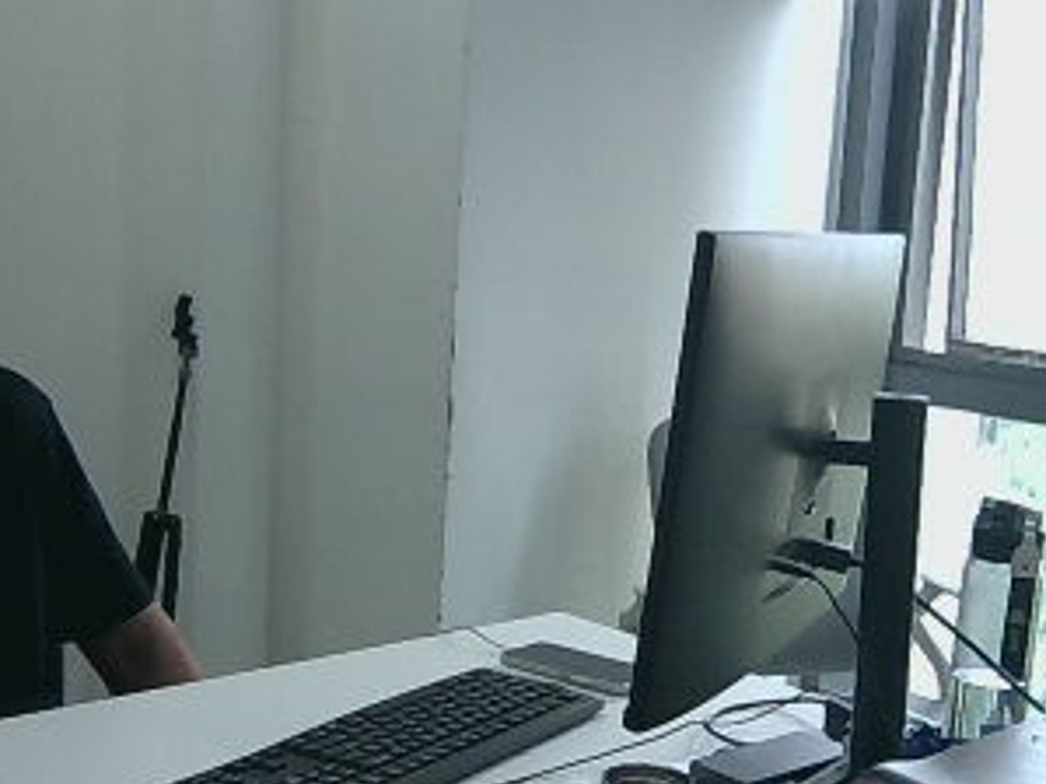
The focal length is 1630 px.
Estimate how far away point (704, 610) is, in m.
1.075
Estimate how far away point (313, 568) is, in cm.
262.3
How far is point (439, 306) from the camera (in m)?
2.390
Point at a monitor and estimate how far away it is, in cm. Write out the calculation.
Position in the image: (788, 460)
Opposite edges: (772, 668), (834, 231)
Span in pixels = sqrt((834 - 772)**2 + (668 - 231)**2) = 441 px
Actual span ~ 33.0 cm
Depth = focal length * actual span / span in pixels = 1630 * 33.0 / 441 = 122.0 cm
